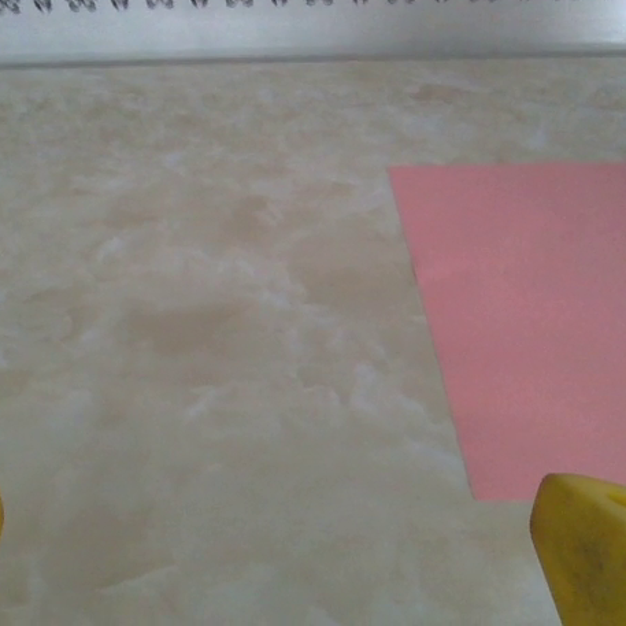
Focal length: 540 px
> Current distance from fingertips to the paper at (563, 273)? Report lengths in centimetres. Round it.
21 cm
